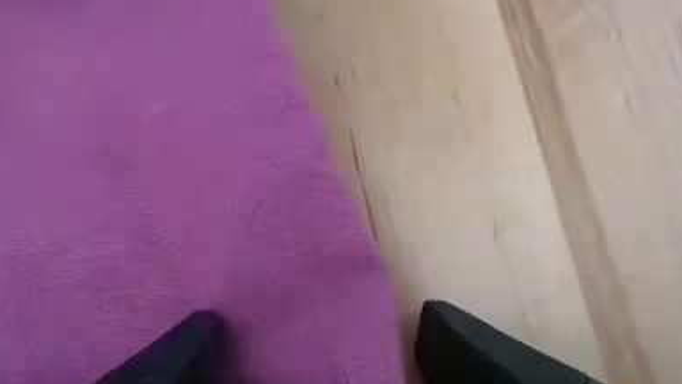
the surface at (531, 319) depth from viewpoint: 103 mm
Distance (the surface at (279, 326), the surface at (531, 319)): 45 mm
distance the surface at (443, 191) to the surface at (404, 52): 31 mm
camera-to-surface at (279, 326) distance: 106 mm
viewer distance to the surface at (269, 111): 121 mm
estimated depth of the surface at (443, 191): 113 mm
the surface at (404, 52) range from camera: 124 mm
